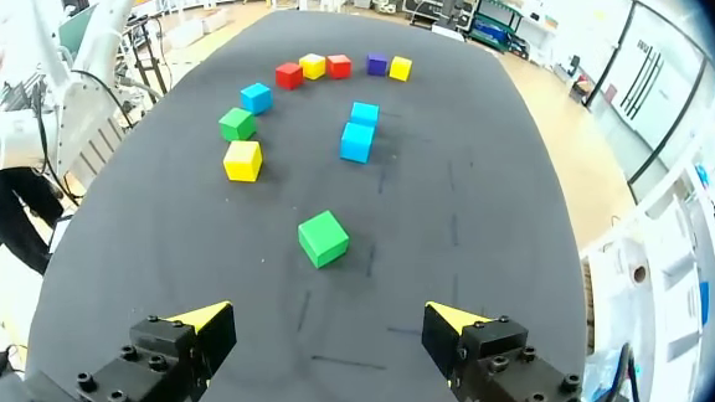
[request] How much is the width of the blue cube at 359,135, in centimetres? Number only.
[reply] 3.1
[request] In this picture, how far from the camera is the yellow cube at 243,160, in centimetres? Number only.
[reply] 23.9
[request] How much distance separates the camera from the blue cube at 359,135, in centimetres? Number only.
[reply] 26.8
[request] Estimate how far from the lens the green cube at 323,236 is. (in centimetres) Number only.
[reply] 20.5
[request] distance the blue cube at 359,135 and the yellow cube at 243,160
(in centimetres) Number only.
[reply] 12.1
